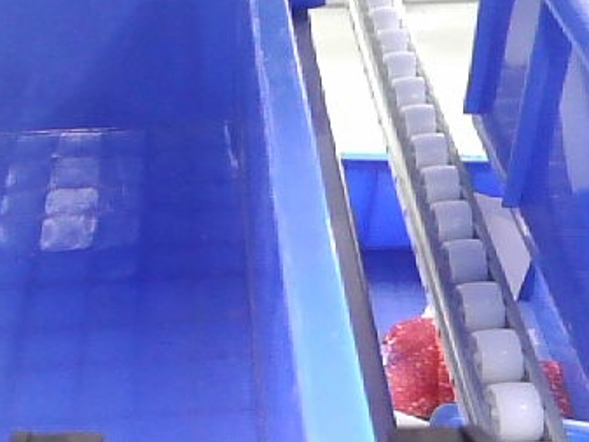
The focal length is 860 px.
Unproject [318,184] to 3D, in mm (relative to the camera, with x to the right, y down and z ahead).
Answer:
(8, -13, 298)

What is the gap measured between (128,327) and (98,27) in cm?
21.1

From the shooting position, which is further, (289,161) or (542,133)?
(542,133)

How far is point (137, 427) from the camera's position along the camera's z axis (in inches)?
16.62

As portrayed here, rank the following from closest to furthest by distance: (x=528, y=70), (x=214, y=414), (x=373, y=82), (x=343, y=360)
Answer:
(x=343, y=360) < (x=214, y=414) < (x=528, y=70) < (x=373, y=82)

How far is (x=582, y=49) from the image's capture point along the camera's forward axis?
15.19 inches

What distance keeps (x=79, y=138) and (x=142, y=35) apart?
8.7cm

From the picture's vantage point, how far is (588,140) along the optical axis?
0.43 metres

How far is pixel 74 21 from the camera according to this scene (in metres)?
0.56

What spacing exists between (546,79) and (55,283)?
295 millimetres

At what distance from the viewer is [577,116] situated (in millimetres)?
435

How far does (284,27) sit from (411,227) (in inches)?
9.18

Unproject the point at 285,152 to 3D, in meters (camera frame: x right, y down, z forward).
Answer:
(-0.003, -0.025, 0.312)

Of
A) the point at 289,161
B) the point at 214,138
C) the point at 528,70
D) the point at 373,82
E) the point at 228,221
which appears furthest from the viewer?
the point at 373,82

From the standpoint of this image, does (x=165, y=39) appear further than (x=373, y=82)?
No

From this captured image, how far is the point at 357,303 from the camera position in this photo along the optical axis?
0.42 m

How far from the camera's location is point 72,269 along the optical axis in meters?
0.51

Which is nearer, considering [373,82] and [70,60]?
[70,60]

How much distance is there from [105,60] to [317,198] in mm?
333

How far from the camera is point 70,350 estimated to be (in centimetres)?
45.9

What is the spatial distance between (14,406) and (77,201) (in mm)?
161

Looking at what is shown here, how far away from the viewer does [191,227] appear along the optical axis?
533 millimetres

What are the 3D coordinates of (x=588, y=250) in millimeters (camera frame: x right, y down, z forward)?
(146, 15, 444)
